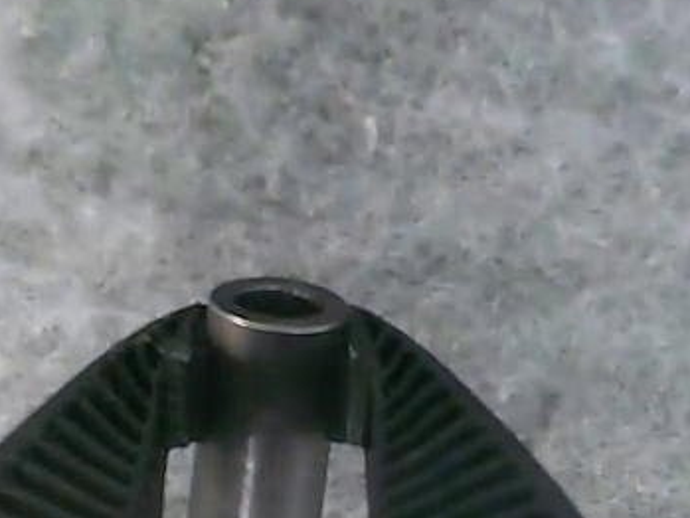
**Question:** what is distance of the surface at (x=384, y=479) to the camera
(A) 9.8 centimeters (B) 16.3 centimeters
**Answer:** (A)

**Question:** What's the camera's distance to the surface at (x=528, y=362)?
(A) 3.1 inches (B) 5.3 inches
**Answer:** (B)

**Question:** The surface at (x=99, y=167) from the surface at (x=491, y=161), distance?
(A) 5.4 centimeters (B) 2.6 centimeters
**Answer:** (A)

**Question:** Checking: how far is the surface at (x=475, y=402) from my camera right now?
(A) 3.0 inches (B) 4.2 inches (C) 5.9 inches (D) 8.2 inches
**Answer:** (B)

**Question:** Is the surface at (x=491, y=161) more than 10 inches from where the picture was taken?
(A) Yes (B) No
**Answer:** (B)

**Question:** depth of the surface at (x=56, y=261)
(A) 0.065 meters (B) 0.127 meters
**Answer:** (B)

